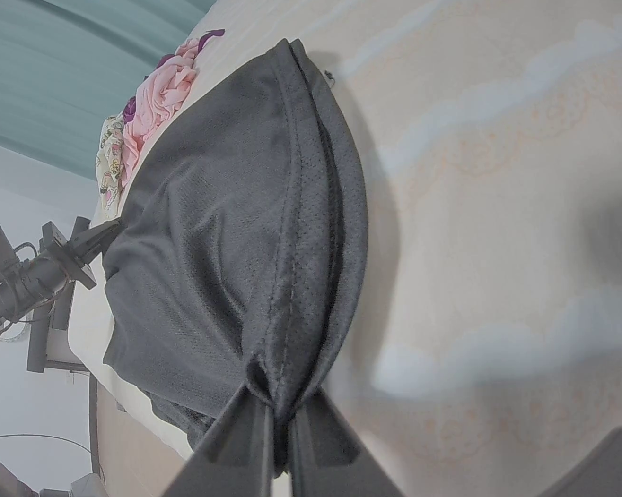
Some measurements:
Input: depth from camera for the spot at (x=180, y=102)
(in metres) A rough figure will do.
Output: About 0.35 m.
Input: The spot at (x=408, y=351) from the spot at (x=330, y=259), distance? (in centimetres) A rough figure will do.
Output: About 4 cm.
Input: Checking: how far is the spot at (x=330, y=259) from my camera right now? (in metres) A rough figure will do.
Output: About 0.09 m.
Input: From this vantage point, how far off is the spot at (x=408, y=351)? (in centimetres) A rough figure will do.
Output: About 7 cm.
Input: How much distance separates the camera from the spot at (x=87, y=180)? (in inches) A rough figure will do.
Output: About 76 in.
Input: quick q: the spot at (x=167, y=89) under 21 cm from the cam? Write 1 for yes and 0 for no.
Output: 0
